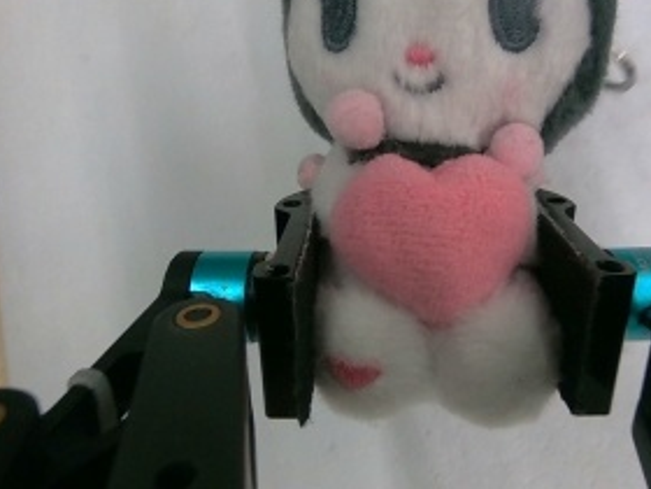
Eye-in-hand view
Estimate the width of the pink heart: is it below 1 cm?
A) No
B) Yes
A
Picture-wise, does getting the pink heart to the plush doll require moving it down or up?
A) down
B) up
B
